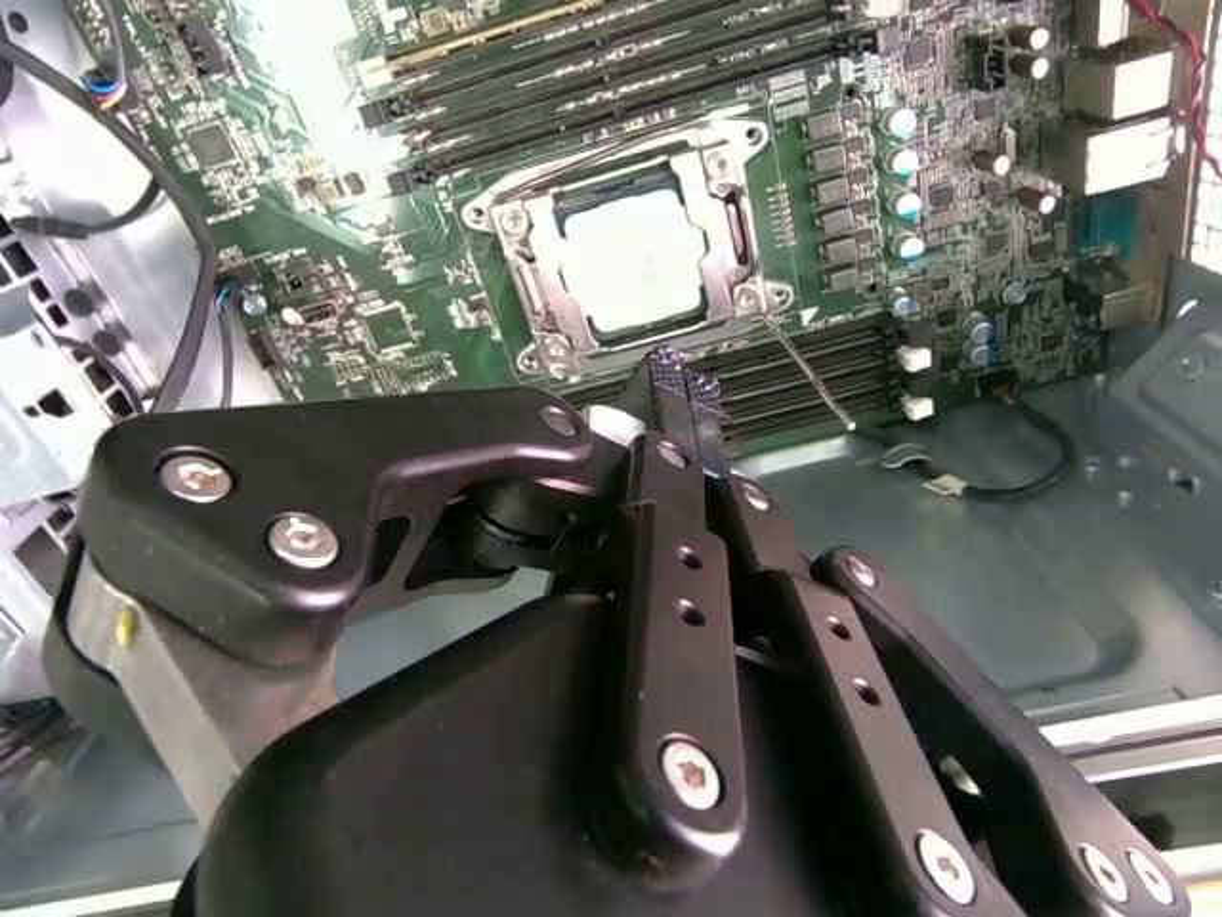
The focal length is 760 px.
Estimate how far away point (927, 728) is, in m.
0.098
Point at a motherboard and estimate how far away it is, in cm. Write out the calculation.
Location: (455, 191)
Edge pixels: (212, 225), (1135, 225)
Apparent span = 1135 - 212 = 923 px
True span: about 30.7 cm
Distance = focal length * true span / apparent span = 760 * 30.7 / 923 = 25.3 cm
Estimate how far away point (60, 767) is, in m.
0.260
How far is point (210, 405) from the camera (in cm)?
30.6
